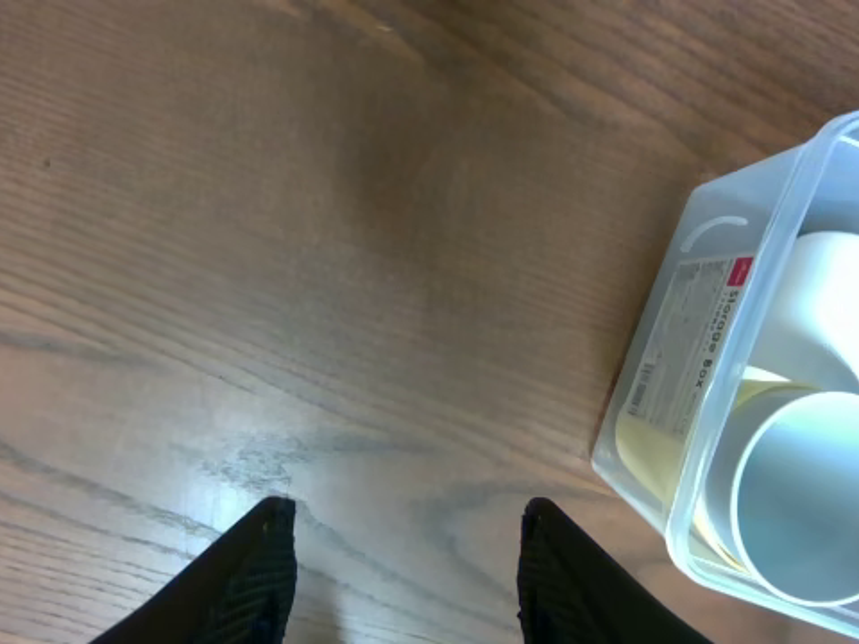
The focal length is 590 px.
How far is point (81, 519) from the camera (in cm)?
28.3
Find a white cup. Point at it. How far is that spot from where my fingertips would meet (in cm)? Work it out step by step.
Where the fingertips would meet: pixel (391, 533), depth ≈ 9.5 cm
White cup: pixel (816, 480), depth ≈ 22.0 cm
Forward = object depth - fingertip depth = 22.0 - 9.5 = 12.5 cm
Right of the fingertips ≈ 16.2 cm
Down from the fingertips ≈ 2.5 cm
Straight-line distance = √(forward² + right² + down²) = √(12.5² + 16.2² + 2.5²) = 20.6 cm
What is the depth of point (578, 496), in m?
0.310
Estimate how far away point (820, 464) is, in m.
0.220
